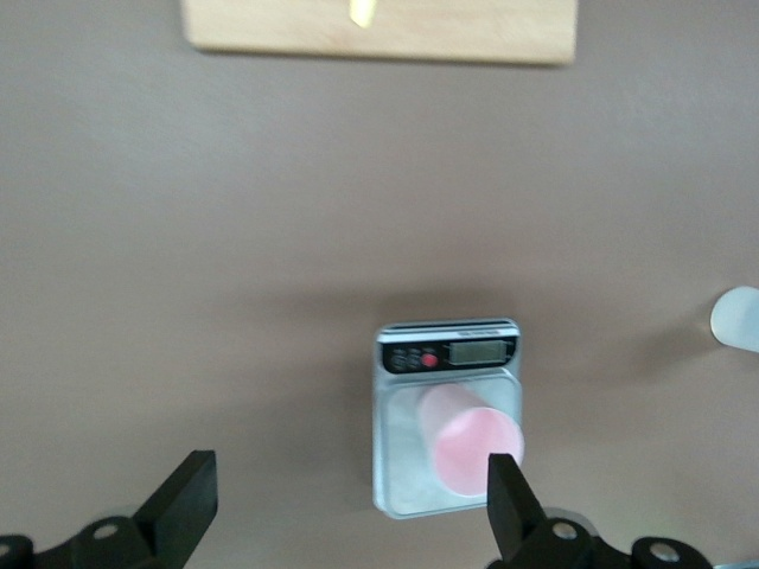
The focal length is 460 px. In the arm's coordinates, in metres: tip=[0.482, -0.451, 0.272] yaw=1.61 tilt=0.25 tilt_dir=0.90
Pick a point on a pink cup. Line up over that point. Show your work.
Pink cup: pixel (486, 427)
Spot straight below the gripper: (316, 286)
Gap right in the picture ~ 0.122 m
Gap up in the picture ~ -0.094 m
Picture right, in the arm's axes = (cos(yaw), sin(yaw)) = (cos(1.61), sin(1.61)) = (-0.039, 0.999)
Picture up, in the arm's axes = (-sin(yaw), cos(yaw)) = (-0.999, -0.039)
Move = gap right * picture right + gap up * picture up = 0.122 * (-0.039, 0.999) + (-0.094) * (-0.999, -0.039) = (0.089, 0.126) m
New position = tip + move = (0.482, -0.451) + (0.089, 0.126) = (0.571, -0.325) m
Length of the move = sqrt(0.089**2 + 0.126**2) = 0.154 m
Lined up before the move (within 0.02 m)? 0.154 >= 0.02, so no
